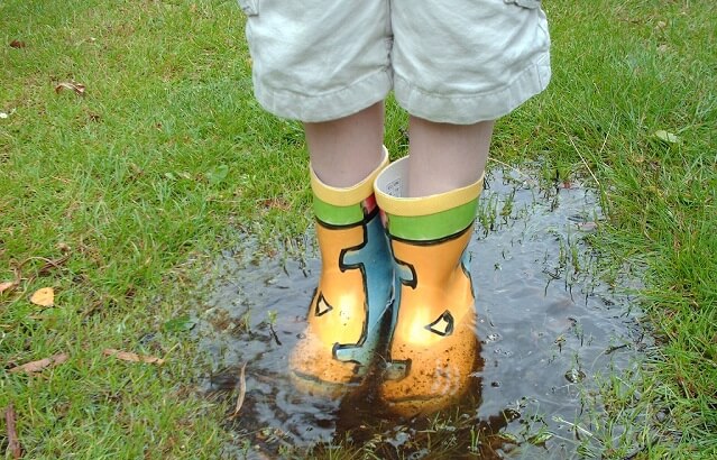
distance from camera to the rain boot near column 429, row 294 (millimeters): 1169
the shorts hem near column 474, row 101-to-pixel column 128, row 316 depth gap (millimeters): 256
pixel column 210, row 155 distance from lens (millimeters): 1632
